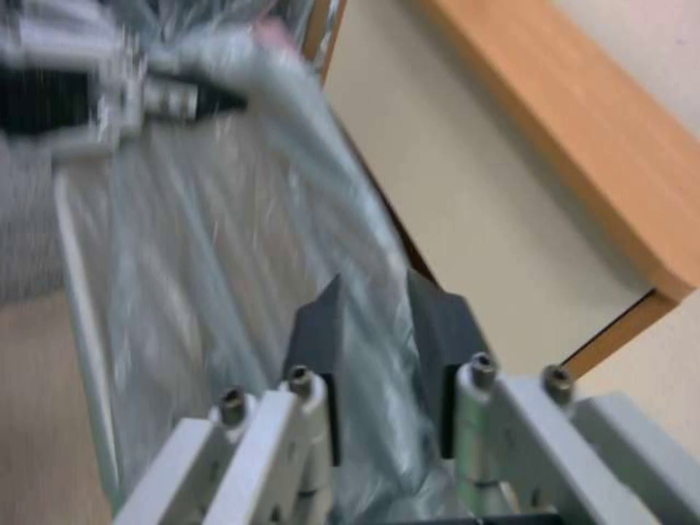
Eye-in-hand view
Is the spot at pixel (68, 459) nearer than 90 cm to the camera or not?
Yes
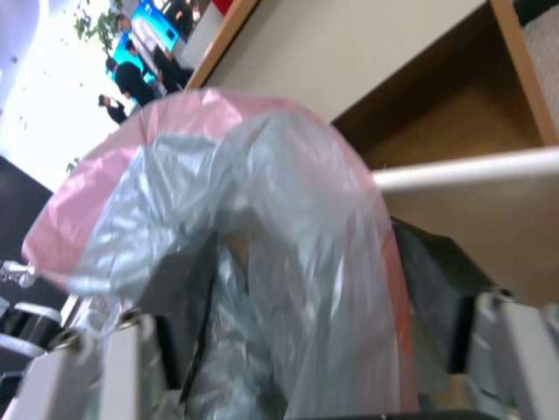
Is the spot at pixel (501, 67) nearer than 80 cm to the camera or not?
Yes
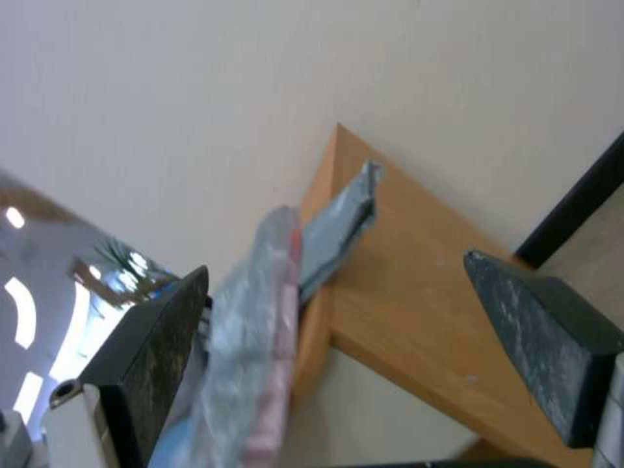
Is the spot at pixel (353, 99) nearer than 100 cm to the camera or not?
Yes
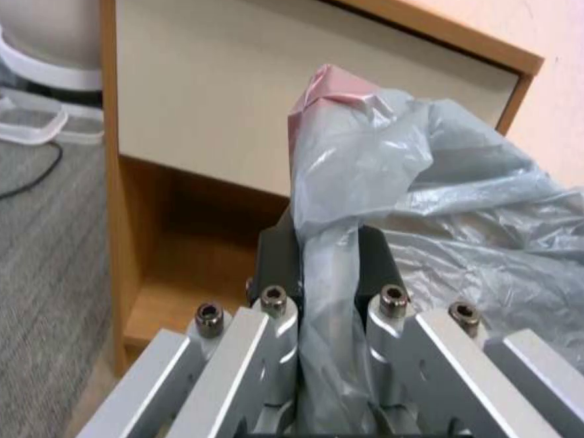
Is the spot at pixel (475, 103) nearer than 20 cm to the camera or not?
No
